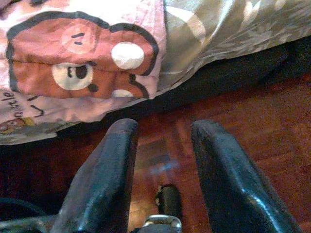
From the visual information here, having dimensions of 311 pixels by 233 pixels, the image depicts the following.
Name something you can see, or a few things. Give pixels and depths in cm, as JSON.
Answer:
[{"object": "pink cartoon blanket", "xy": [82, 62], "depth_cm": 26.1}]

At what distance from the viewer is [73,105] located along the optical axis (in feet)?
1.073

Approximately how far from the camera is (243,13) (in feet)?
0.981

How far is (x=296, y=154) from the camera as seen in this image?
66.8 centimetres

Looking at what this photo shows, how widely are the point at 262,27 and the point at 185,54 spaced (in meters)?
0.146

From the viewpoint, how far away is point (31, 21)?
9.83 inches

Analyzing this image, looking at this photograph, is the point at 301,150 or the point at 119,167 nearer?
the point at 119,167

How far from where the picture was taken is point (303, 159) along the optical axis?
2.176 ft

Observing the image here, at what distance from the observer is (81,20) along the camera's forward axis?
0.838ft

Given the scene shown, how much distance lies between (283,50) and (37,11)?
1.687 feet

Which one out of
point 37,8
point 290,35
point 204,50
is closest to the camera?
point 37,8

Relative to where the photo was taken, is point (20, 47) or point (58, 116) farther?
point (58, 116)

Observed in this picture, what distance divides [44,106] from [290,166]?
2.505 ft

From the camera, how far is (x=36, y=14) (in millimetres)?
250

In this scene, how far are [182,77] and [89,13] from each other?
22.1cm

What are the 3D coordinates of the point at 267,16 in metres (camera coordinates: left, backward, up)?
(-0.186, -0.314, 0.160)

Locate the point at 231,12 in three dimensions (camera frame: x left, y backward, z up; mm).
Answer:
(-119, -295, 155)

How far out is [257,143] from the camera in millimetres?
684
